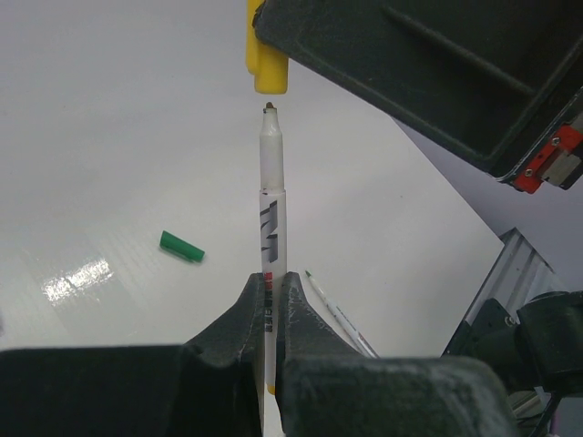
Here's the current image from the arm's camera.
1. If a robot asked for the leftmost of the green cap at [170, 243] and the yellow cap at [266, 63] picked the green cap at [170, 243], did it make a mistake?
no
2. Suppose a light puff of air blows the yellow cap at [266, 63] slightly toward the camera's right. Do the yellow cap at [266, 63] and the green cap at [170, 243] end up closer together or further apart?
further apart
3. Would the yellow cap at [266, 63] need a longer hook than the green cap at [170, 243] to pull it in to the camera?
no
